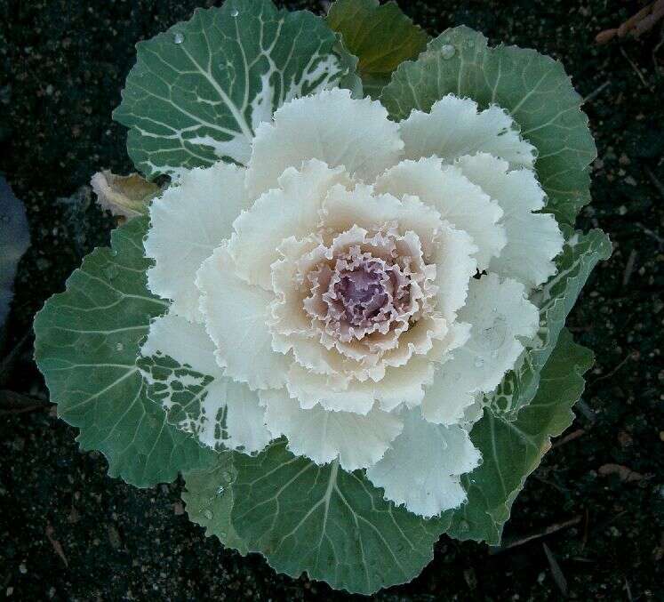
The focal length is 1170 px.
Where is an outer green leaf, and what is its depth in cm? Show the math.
Pixel: (318, 520)
Edge pixels: (188, 479), (430, 557)
Size in the image = sqrt((430 - 188)**2 + (557 - 479)**2) = 254 px
True size ~ 13.7 cm
Depth = focal length * true size / size in the image = 1170 * 13.7 / 254 = 63.1 cm
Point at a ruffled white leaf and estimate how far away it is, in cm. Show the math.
Pixel: (191, 230)
Edge pixels: (163, 296), (221, 163)
Size in the image = sqrt((221 - 163)**2 + (296 - 163)**2) = 145 px
True size ~ 6.9 cm
Depth = focal length * true size / size in the image = 1170 * 6.9 / 145 = 55.7 cm
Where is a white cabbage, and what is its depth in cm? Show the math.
Pixel: (356, 284)
Edge pixels: (196, 430), (530, 146)
Size in the image = sqrt((530 - 196)**2 + (430 - 146)**2) = 438 px
True size ~ 20.4 cm
Depth = focal length * true size / size in the image = 1170 * 20.4 / 438 = 54.5 cm
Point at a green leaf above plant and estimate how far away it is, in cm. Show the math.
Pixel: (512, 93)
Edge pixels: (427, 49), (590, 161)
Size in the image = sqrt((590 - 427)**2 + (161 - 49)**2) = 198 px
True size ~ 10.0 cm
Depth = focal length * true size / size in the image = 1170 * 10.0 / 198 = 59.1 cm
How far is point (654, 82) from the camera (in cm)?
83.6
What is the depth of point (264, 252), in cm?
53.6
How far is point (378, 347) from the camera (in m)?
0.543
